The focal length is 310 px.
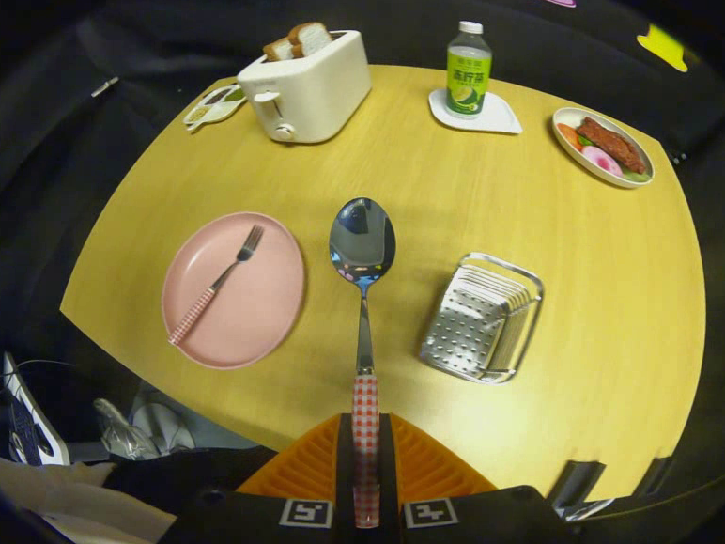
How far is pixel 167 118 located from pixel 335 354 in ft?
3.711

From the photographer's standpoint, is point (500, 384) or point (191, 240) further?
point (191, 240)

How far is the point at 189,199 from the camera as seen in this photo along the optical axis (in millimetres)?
443

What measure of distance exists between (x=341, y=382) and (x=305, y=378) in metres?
0.039

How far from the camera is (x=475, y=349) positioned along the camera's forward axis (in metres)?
0.280

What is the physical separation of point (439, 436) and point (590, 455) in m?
0.192

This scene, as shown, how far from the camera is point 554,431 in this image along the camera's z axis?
234 mm

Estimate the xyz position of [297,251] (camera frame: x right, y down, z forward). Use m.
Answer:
(-0.074, -0.028, 0.345)

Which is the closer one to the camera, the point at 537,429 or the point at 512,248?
the point at 537,429

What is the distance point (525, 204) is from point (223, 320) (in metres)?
0.414

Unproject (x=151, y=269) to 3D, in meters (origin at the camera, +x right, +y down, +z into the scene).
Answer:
(-0.328, -0.014, 0.400)

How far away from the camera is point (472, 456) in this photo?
0.796ft

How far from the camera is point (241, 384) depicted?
310 mm

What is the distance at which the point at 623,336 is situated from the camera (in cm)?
26.0

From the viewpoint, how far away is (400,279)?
33.0cm

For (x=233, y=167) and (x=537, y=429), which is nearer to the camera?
(x=537, y=429)

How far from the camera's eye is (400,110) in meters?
0.467
